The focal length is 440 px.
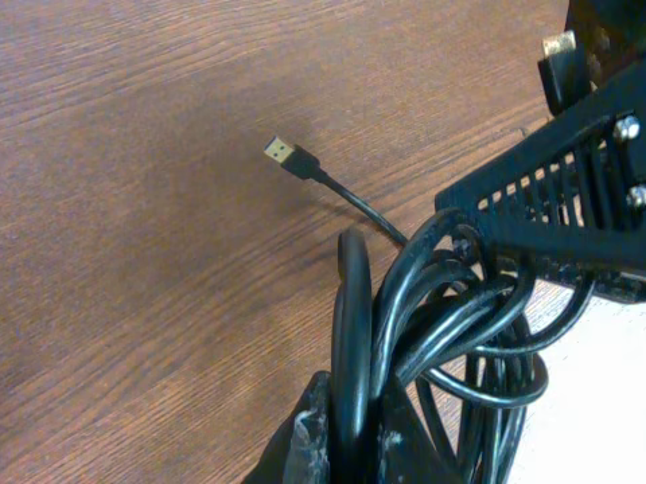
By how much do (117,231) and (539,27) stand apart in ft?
1.322

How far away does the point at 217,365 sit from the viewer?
0.799 feet

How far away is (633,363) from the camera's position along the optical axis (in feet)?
0.917

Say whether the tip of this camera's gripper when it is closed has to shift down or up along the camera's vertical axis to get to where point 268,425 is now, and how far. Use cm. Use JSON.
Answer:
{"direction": "down", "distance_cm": 6.4}

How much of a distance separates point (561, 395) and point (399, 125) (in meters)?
0.218

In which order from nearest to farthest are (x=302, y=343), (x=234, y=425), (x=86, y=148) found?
(x=234, y=425), (x=302, y=343), (x=86, y=148)

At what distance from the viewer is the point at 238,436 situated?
0.760 feet

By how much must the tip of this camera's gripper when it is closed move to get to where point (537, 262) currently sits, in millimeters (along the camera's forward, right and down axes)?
(34, 58, -28)

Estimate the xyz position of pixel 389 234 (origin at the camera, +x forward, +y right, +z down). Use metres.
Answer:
(0.288, 0.045, -0.005)

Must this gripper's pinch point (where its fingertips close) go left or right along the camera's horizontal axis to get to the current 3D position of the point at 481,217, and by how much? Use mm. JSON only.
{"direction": "right", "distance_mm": 43}

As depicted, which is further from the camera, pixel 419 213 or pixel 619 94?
pixel 419 213

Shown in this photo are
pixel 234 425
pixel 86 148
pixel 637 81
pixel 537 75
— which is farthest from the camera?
pixel 537 75

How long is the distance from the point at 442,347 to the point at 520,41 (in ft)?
1.248

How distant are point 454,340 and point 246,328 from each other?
16.3cm

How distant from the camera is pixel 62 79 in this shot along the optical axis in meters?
0.297

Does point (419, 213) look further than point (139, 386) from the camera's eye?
Yes

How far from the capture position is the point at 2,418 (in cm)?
22.2

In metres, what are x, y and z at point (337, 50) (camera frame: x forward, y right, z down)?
(0.344, 0.012, -0.151)

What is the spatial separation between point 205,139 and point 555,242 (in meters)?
0.235

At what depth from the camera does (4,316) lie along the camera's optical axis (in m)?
0.239

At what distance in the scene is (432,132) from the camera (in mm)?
328

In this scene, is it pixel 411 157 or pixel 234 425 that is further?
pixel 411 157

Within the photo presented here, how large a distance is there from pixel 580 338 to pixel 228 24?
1.119ft

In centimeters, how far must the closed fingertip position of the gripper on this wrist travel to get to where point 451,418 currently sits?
18.1

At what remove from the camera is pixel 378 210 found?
29.4 centimetres

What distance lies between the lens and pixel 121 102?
0.974 ft

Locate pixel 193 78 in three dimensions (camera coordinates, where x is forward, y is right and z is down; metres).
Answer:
(0.313, -0.089, -0.114)
